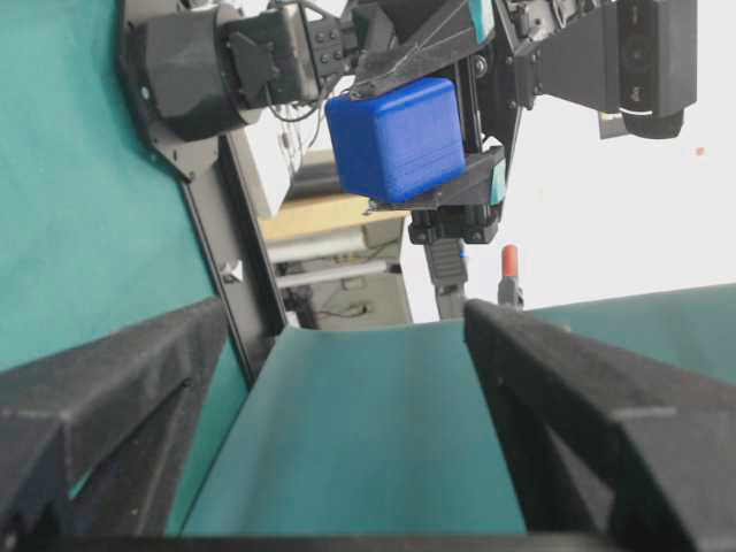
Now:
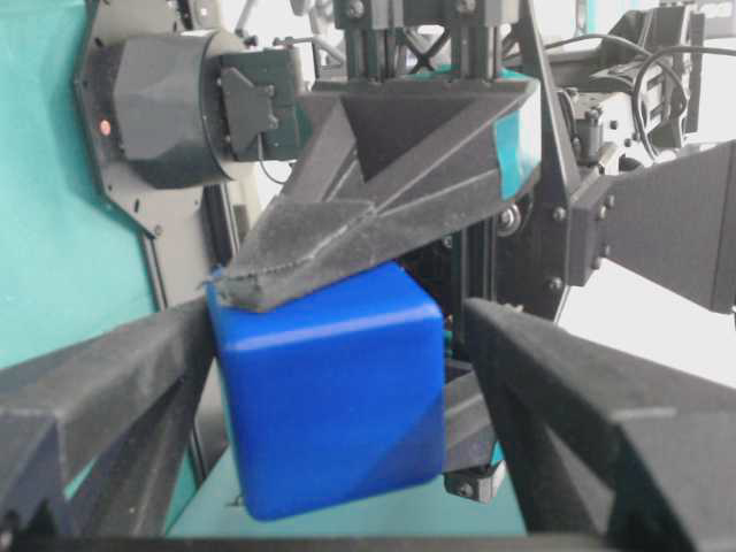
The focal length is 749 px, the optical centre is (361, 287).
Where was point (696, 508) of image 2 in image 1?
on the gripper
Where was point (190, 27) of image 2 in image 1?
[188, 5]
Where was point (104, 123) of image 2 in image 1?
[143, 89]
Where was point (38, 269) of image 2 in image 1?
[114, 209]
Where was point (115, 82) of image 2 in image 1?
[146, 55]
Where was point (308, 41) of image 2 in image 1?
[295, 3]
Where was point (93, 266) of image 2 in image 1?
[149, 206]
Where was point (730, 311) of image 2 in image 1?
[618, 111]
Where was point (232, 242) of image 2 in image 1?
[245, 186]
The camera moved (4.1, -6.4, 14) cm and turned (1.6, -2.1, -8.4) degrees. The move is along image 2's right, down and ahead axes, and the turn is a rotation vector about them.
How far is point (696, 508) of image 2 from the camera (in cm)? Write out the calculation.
Match in image 1: it moves with the camera, so can't triangulate
Depth ≈ 7.5 cm
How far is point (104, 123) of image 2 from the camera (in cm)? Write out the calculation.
Match in image 1: (143, 89)
Lens distortion: small
Without the rotation = (143, 89) rotated by (-1.6, 2.1, 8.4) degrees = (203, 86)
Disparity in x = 203 - 104 = 99 px
Pixels from centre = 203 - 361 = -158 px
Depth = (focal length × move right - pixels from centre × move ahead) / disparity = (749 × 4.1 - (-158) × 14) / 99 = (3070.9 - (-2212)) / 99 = 5282.9 / 99 = 53.4 cm
